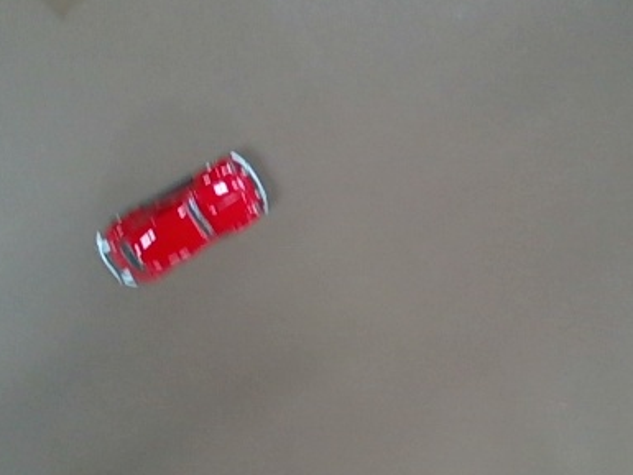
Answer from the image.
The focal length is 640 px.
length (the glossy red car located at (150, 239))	119 mm
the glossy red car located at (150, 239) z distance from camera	412 mm
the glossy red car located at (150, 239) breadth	43 mm
